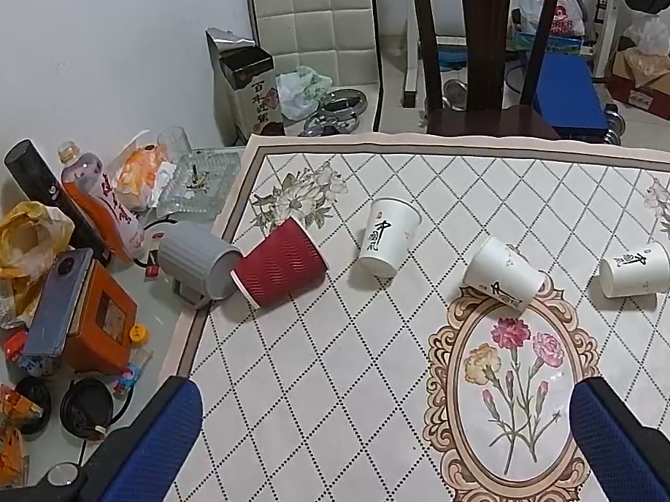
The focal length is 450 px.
How far back from the lens is the grey ribbed cup (millimeters)? Number only. 546
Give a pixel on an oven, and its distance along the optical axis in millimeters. Can't see any oven
What's the range from the camera to the dark wooden chair (millimeters)? Number only. 1188
Locate the red ribbed paper cup with one point. (280, 263)
Point to the table. (351, 433)
